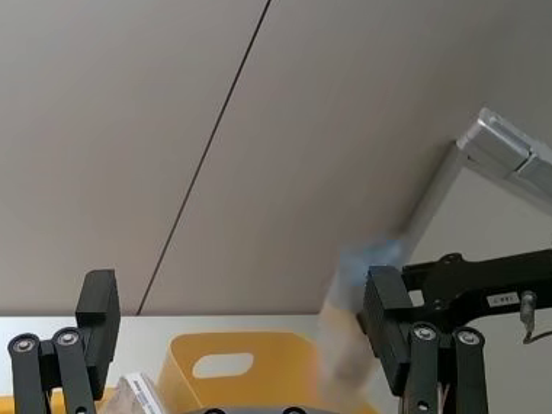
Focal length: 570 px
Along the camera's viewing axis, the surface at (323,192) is 93 cm out.
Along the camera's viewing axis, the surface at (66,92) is 58 cm out.
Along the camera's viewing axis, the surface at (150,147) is 68 cm out.
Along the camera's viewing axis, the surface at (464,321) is 44 cm out.
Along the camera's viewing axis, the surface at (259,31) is 69 cm out.
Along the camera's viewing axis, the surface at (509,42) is 102 cm out.
